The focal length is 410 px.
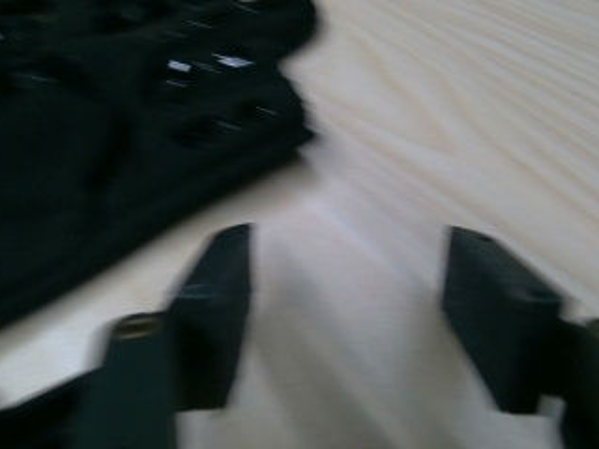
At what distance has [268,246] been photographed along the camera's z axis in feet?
0.407

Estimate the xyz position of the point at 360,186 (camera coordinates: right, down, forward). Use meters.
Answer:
(0.020, -0.013, 0.134)

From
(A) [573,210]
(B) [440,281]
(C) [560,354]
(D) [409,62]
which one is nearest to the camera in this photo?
(C) [560,354]

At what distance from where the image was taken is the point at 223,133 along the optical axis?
5.32 inches

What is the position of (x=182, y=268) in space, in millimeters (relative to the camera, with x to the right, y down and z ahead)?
(-35, 13, 121)

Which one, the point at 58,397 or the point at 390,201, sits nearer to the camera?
the point at 58,397

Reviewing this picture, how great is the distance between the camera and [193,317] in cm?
6.6

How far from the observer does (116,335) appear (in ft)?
0.204

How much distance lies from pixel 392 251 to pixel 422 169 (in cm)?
3.3

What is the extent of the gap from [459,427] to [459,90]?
117 millimetres

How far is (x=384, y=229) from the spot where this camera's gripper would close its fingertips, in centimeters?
2.1

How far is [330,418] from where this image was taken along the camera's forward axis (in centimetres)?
10.0

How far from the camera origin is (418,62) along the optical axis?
16.2cm

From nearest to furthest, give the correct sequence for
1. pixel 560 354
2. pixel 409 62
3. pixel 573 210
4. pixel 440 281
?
pixel 560 354 → pixel 440 281 → pixel 573 210 → pixel 409 62

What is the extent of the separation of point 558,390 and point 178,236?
0.104 m

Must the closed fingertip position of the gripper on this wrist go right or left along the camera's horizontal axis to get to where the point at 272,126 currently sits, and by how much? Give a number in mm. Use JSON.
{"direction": "left", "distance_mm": 20}

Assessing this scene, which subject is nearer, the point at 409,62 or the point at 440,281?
the point at 440,281

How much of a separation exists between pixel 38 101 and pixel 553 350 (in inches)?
6.38

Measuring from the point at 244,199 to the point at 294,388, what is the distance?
0.060 metres

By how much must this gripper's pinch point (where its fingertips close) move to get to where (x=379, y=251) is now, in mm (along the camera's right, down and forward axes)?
(13, 2, 10)

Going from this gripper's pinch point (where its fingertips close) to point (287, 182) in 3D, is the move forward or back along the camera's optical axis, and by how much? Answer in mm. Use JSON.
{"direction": "forward", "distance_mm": 23}

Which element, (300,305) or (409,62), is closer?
(300,305)

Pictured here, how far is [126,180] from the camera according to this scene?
0.420 ft

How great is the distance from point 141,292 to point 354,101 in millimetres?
99

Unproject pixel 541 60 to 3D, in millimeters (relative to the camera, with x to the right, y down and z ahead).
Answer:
(97, -66, 160)

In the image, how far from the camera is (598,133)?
140 mm

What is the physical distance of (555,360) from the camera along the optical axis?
6.5 centimetres
